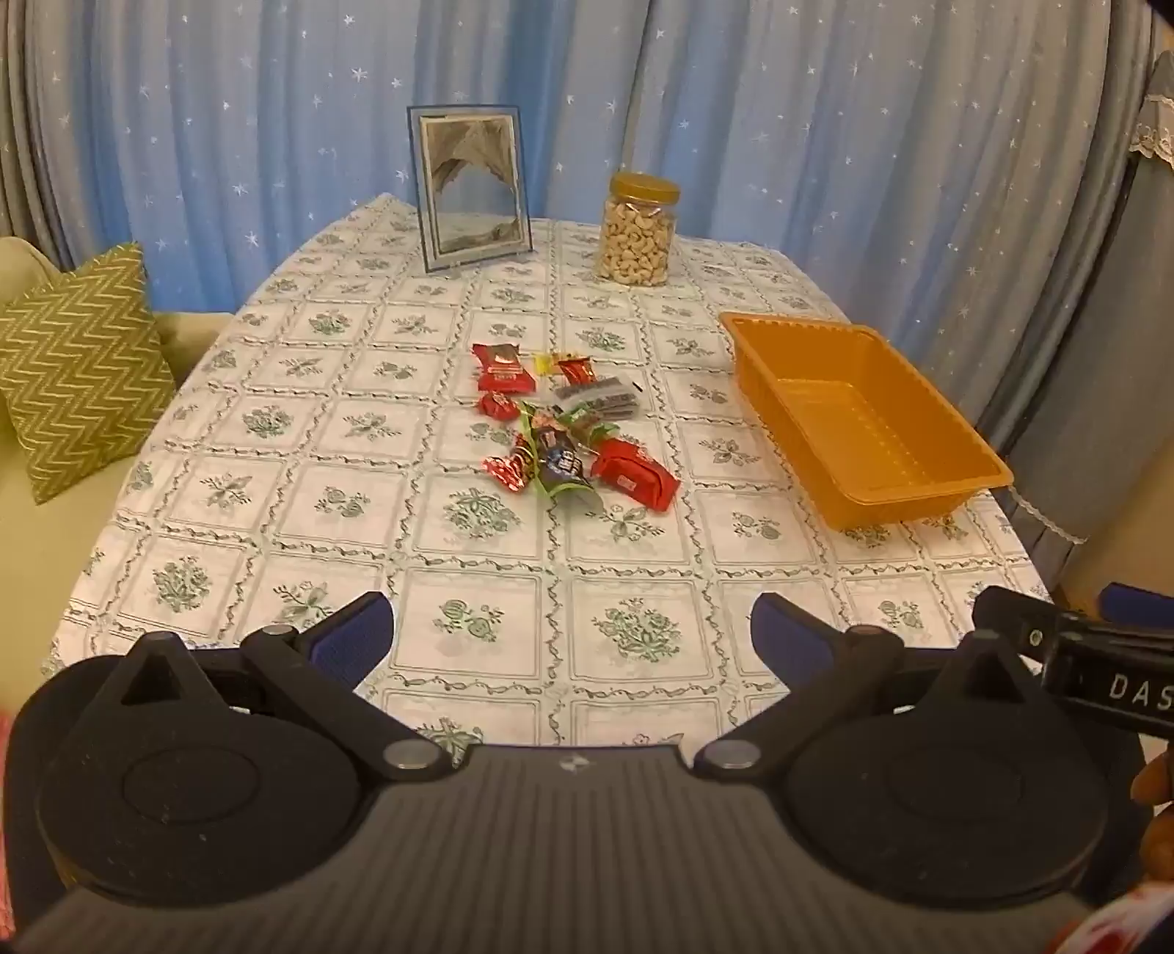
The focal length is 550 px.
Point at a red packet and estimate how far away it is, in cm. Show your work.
Position in the image: (621, 465)
Opposite edges: (595, 450), (675, 495)
Size in pixels = √((675 - 595)² + (495 - 450)²) = 92 px
Real size ≈ 6.8 cm
Distance from the camera = focal length · real size / size in pixels = 550 · 6.8 / 92 = 40.7 cm
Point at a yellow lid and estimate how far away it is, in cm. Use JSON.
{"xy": [642, 187], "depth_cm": 63.0}
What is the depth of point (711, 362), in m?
0.57
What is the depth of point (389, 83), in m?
0.75
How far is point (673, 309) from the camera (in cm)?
65.6
